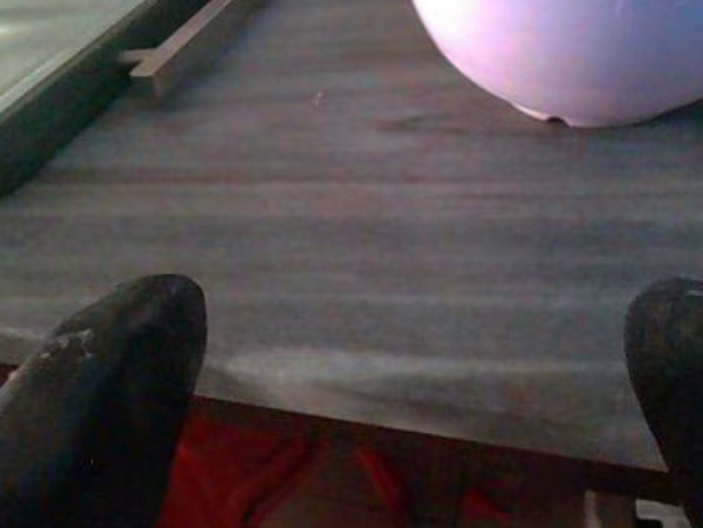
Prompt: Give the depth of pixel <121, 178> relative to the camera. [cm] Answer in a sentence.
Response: The depth is 22.7 centimeters.

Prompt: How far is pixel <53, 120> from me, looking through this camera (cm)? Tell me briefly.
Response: Close to 25.1 centimeters.

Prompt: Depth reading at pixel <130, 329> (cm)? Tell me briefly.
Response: 7.8 centimeters.

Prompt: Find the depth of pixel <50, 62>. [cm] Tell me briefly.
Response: Around 26.6 centimeters.

